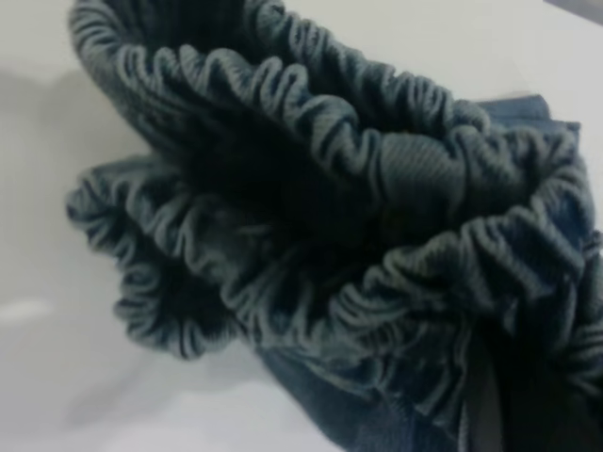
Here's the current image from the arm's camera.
### What's the camera's distance to the spot at <565, 436>? Reply in plain English.
The spot at <565, 436> has a depth from the camera of 8.5 centimeters.

### Could you estimate how far the spot at <548, 29> is from the camera? Reply in plain English.
Relative to the camera, the spot at <548, 29> sits at a depth of 44.5 centimeters.

### Is the separation between the spot at <539, 411> and the camera under 12 centimeters?
yes

### Let me know the depth of the spot at <542, 357>. Reply in plain English.
In camera coordinates, the spot at <542, 357> has a depth of 10.8 centimeters.

### Give me the range from the camera to the spot at <1, 275>. Reply in plain English.
The distance between the lens and the spot at <1, 275> is 20.8 centimeters.

### distance camera the spot at <556, 372>
Reply in plain English.
The distance between the lens and the spot at <556, 372> is 10.4 centimeters.

### How far into the scene is the spot at <510, 390>, counting from the camera? Reply in plain English.
The camera sees the spot at <510, 390> at a depth of 9.8 centimeters.

